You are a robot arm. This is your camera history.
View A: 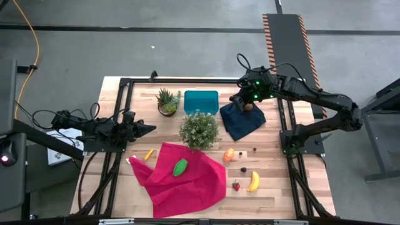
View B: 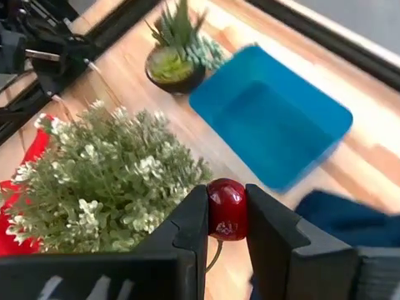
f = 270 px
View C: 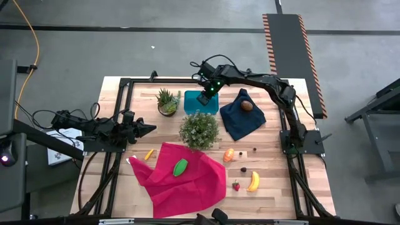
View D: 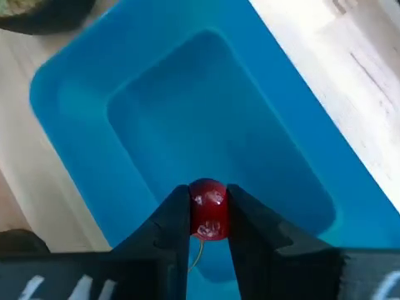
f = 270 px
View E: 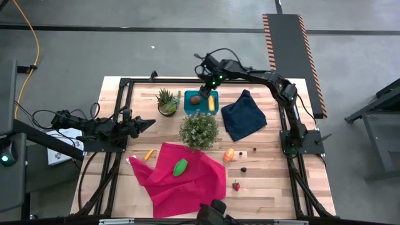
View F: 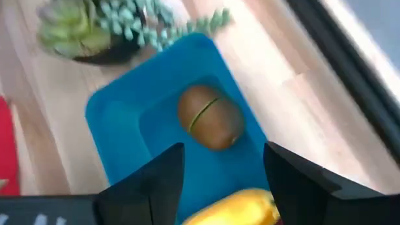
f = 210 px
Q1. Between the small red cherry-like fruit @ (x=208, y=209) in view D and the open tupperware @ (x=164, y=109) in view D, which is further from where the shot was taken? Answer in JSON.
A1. {"estimate": "open tupperware"}

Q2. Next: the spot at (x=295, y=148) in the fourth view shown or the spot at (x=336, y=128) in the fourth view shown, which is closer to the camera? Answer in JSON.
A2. {"estimate": "spot at (x=336, y=128) in the fourth view shown"}

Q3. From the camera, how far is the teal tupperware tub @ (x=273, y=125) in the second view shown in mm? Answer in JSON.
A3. {"estimate_mm": 394}

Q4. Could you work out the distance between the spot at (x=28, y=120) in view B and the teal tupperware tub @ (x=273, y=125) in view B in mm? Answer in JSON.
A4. {"estimate_mm": 534}

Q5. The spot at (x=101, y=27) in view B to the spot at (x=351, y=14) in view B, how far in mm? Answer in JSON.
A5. {"estimate_mm": 1355}

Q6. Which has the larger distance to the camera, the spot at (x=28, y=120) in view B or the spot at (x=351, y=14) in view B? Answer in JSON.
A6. {"estimate": "spot at (x=351, y=14) in view B"}

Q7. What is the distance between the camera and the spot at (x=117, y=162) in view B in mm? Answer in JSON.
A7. {"estimate_mm": 227}

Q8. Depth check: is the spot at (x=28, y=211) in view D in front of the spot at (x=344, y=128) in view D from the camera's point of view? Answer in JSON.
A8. {"estimate": false}

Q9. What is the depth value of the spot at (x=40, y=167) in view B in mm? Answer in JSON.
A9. {"estimate_mm": 226}

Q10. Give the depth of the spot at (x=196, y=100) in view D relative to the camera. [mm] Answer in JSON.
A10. {"estimate_mm": 198}

